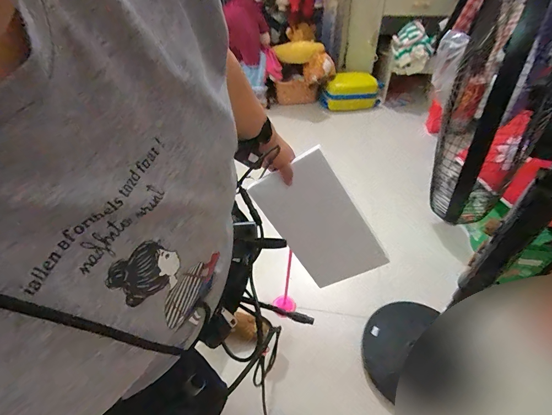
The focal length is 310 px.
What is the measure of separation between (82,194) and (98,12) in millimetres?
99

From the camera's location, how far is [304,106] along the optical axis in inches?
105.94

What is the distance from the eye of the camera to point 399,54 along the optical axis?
243.7 cm

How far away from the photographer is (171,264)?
0.226 metres

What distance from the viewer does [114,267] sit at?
0.198 metres

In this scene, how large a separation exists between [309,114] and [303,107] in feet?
0.250

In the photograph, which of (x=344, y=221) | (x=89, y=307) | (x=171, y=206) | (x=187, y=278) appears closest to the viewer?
(x=89, y=307)

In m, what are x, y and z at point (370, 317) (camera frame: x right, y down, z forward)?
(0.409, 0.475, 1.333)

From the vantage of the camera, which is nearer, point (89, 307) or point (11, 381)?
point (11, 381)

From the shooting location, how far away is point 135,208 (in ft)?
0.644

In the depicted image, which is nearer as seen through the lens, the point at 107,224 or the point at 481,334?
the point at 107,224

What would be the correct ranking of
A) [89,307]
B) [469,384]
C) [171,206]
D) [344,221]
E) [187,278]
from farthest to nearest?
[469,384]
[344,221]
[187,278]
[171,206]
[89,307]

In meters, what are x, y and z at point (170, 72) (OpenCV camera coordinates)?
(-0.070, -0.090, 0.205)

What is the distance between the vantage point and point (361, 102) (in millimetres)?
2541

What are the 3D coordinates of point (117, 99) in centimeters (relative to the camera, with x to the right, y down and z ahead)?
(-9.5, -6.4, 18.5)

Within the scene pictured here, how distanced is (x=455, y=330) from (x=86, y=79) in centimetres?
156.9

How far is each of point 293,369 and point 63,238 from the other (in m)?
1.235

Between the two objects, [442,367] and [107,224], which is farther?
[442,367]

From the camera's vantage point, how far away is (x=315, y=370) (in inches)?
48.11

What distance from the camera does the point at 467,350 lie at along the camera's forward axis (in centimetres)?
125.3

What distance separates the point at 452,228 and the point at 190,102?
5.385 ft

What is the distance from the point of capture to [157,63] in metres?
0.197

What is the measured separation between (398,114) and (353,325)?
1833 millimetres
